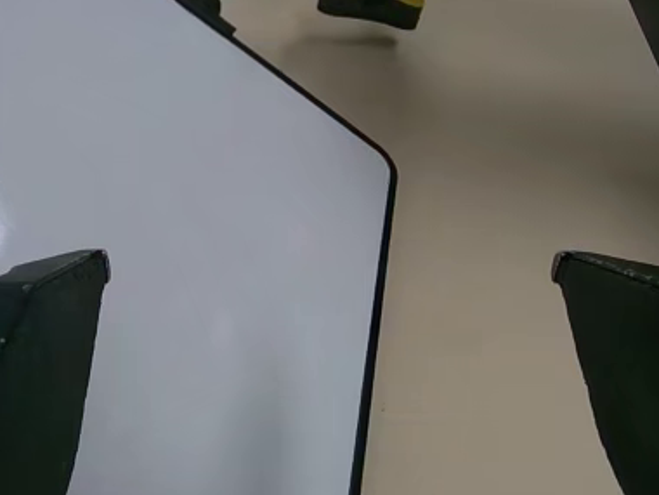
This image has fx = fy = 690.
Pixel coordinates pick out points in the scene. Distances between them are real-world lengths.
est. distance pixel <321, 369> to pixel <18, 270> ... 7.5 inches
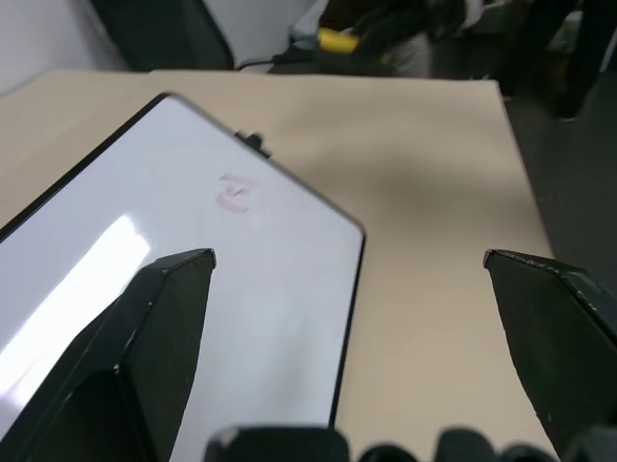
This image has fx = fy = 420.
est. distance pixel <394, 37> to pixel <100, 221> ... 9.6 inches
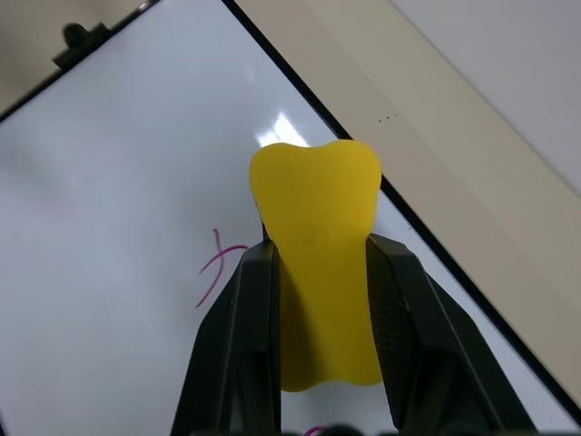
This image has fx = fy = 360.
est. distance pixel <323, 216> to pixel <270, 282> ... 1.2 inches
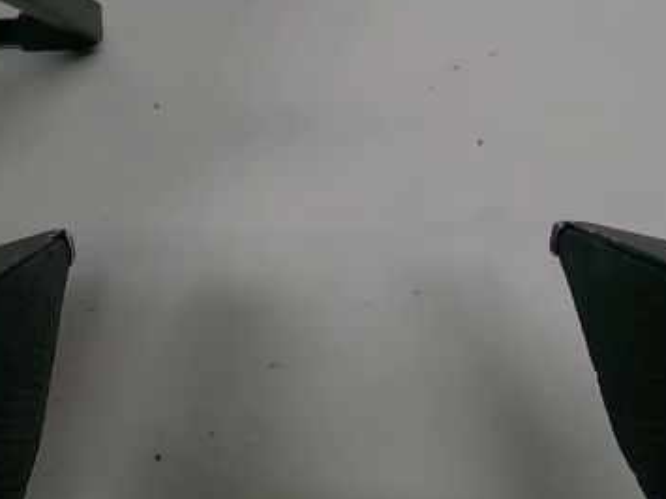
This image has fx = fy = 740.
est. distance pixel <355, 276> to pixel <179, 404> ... 1.5 inches
